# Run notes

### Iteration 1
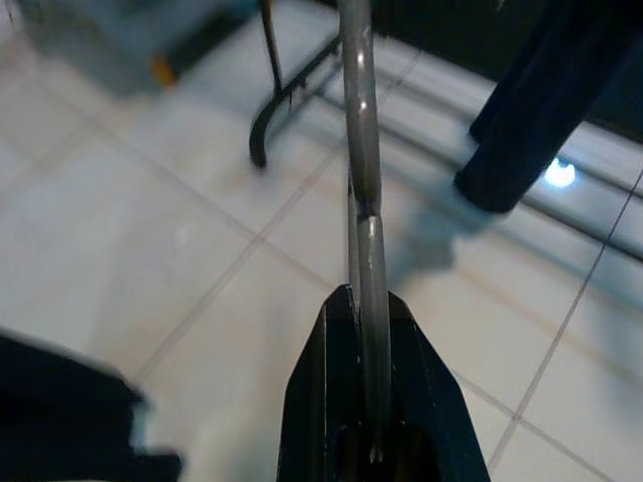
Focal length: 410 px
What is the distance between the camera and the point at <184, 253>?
87.6 centimetres.
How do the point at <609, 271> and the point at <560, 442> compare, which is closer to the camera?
The point at <560, 442>.
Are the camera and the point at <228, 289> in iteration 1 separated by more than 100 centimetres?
No.
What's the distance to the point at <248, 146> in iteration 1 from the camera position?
97.9 centimetres.

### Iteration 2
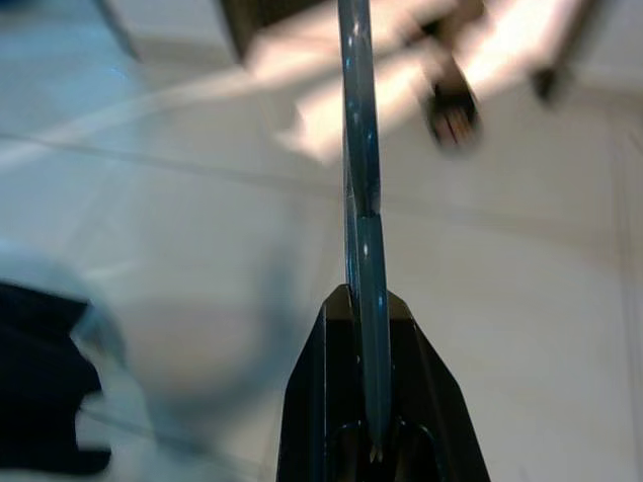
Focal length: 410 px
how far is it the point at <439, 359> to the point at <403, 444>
1.7 centimetres.
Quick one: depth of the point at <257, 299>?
82.4 centimetres.
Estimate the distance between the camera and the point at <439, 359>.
7.6 centimetres.
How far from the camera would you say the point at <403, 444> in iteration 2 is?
6.7 centimetres.
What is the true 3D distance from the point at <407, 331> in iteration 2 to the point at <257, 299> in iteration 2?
76.3 centimetres.
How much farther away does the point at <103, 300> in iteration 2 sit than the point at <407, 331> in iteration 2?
76.0 centimetres.
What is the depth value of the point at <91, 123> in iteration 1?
105.0 centimetres.
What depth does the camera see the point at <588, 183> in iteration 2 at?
89.0 centimetres.
